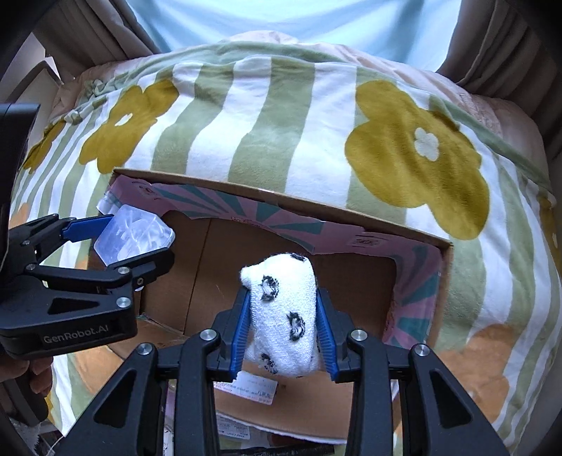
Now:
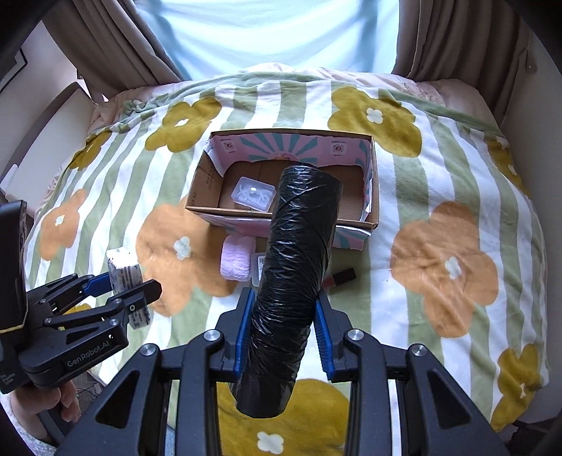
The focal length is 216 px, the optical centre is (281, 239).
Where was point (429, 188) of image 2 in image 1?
[483, 307]
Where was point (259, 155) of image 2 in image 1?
[201, 212]
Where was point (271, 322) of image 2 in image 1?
moved
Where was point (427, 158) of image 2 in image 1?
[490, 241]
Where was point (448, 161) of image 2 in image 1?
[513, 253]
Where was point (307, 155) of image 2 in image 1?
[296, 235]
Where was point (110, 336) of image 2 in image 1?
on the gripper
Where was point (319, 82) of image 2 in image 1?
[337, 65]
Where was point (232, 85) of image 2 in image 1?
[200, 61]
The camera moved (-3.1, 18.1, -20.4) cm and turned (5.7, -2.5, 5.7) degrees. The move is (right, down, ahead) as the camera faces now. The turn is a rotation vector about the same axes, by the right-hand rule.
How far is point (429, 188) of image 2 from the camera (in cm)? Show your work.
Match in image 1: (483, 307)
Lens distortion: too large to triangulate
Depth by eye: about 35.8 cm
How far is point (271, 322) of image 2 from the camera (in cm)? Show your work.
Match in image 1: it moved, so can't triangulate
Depth by eye: about 10.4 cm
